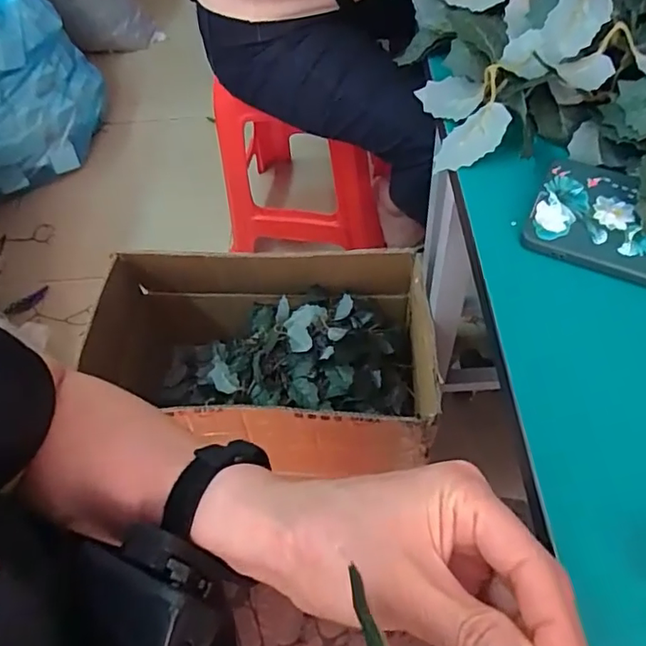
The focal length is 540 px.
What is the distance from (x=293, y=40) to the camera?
30.86 inches

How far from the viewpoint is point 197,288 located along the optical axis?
99.9 cm

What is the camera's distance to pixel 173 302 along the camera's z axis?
1.09 meters

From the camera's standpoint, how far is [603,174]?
0.34 meters

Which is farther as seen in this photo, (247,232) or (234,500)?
(247,232)

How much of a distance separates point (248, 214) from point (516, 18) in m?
0.85

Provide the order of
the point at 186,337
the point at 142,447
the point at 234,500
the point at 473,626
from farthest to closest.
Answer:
1. the point at 186,337
2. the point at 142,447
3. the point at 234,500
4. the point at 473,626

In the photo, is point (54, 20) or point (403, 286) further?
point (54, 20)

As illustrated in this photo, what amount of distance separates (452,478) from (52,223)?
1424 millimetres

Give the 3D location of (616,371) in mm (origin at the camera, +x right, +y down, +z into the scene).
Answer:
(173, 27, 317)

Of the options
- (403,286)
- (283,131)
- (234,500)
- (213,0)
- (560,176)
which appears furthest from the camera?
(283,131)

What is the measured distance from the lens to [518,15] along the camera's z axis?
37.6cm

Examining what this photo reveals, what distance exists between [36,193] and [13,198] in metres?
0.06

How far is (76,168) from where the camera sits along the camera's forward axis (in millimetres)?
1530

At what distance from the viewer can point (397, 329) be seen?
104.2 cm

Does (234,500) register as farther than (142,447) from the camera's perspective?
No

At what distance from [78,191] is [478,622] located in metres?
1.58

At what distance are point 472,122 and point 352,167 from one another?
30.47 inches

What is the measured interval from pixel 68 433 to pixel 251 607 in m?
0.19

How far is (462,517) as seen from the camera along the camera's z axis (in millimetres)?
204

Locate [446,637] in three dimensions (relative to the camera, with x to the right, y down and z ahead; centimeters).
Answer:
(4.1, 10.1, 18.7)

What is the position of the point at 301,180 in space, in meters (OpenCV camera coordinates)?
(-0.066, -0.458, 1.680)

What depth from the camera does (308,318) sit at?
34.31 inches
